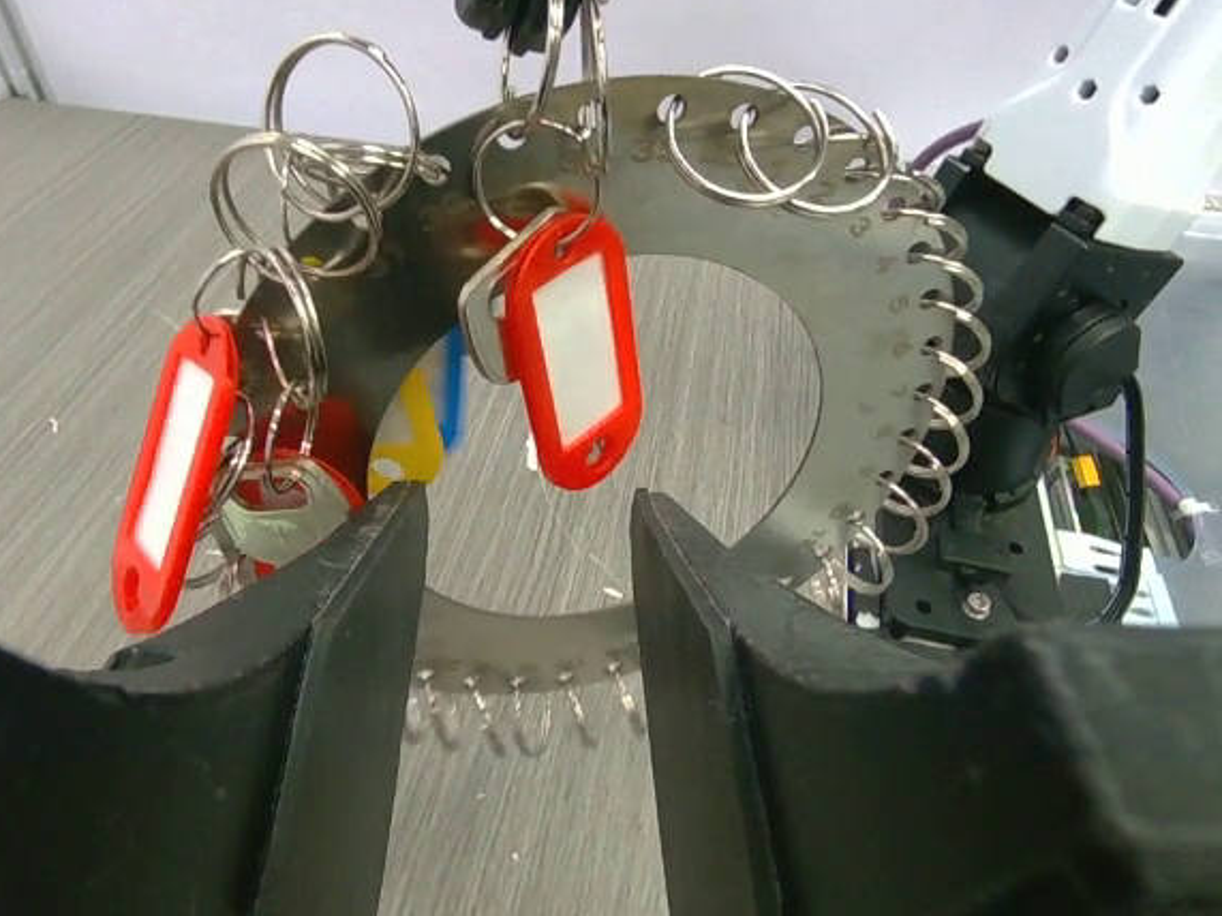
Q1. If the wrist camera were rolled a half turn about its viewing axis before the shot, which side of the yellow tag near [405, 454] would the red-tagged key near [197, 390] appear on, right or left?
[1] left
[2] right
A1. 2

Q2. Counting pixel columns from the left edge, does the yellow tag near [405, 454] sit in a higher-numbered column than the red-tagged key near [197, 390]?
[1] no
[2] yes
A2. 2

